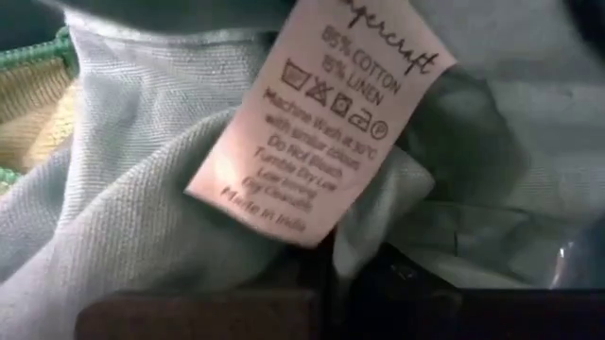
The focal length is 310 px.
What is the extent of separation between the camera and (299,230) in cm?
8.2

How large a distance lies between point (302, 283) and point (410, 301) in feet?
0.069

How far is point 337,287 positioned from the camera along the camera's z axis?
7.8cm

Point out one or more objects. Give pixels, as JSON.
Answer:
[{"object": "white tag", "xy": [312, 124]}, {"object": "light mint towel", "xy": [143, 190]}]

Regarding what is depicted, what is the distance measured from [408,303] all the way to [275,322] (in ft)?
0.077

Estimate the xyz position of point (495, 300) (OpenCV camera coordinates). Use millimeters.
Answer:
(22, 15, 35)

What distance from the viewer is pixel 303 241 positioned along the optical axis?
0.277 ft

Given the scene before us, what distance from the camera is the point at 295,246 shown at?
0.079m

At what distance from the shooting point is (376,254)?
0.245 ft

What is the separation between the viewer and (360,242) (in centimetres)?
8.0

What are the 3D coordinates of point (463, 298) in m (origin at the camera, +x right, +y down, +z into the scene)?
(0.018, 0.015, 0.035)

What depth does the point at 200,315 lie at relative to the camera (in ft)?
0.116

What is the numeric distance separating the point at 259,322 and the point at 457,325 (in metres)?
0.024

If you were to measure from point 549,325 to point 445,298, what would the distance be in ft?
0.039

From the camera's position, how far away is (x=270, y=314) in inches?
1.39
